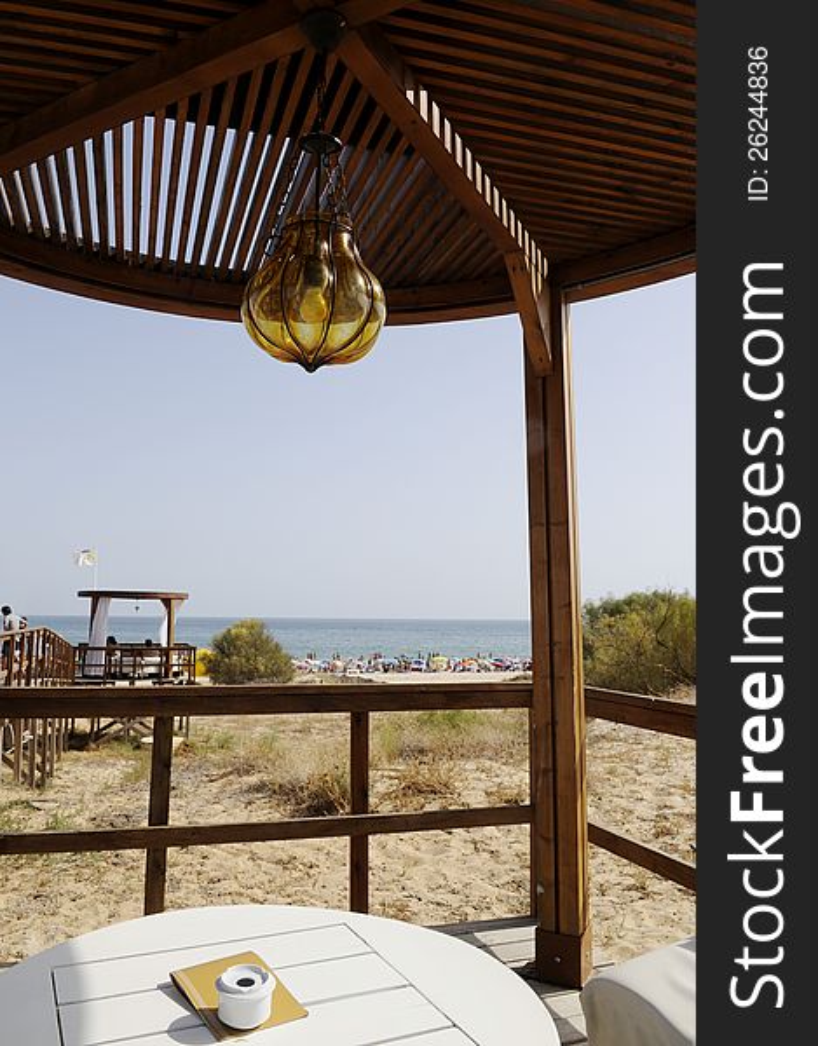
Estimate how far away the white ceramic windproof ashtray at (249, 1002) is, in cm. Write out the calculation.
Opposite edges: (244, 963), (244, 1032)
Physical size ≈ 10.7 cm
Apparent size = 1032 − 963 = 69 px
Focal length ≈ 810 px
Distance from the camera = focal length × physical size ÷ apparent size = 810 × 10.7 ÷ 69 = 125.6 cm
